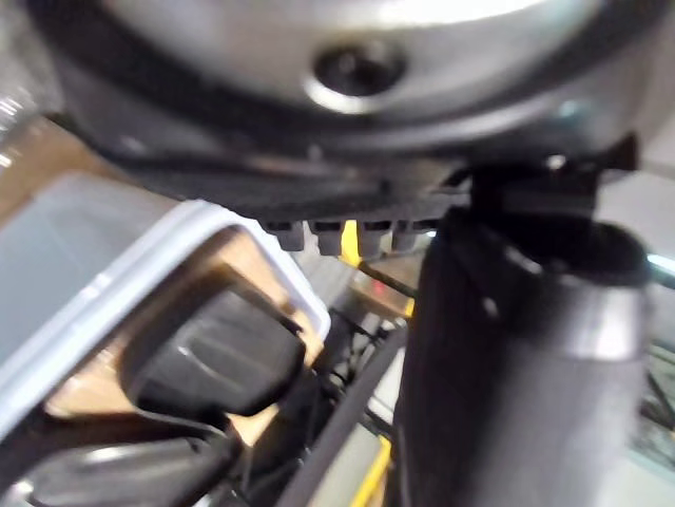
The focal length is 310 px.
How far does the camera sit from the spot at column 528, row 383? Answer in centimetres. Leave out the unit.

5

Which object, the spot at column 408, row 359 or the spot at column 494, row 362, has more distance to the camera?

spot at column 408, row 359

How far apart, point to point, are the spot at column 408, row 359 and the spot at column 575, row 249? Answer in centimetres. Leave out the unit.

4

Which sits in front relative to the camera, the spot at column 507, row 66 or the spot at column 418, row 388?

spot at column 507, row 66

Tell me the distance between the camera and the spot at column 429, row 408. Answer in centimetres. Leave out the unit.

6

How far is the spot at column 418, row 388 away from the spot at column 528, row 383? Answer in centimetres. Leave out the unit.

3

How far is the spot at column 575, row 249 from where the picture was taken? Answer in centimetres. Leave out the unit.

5

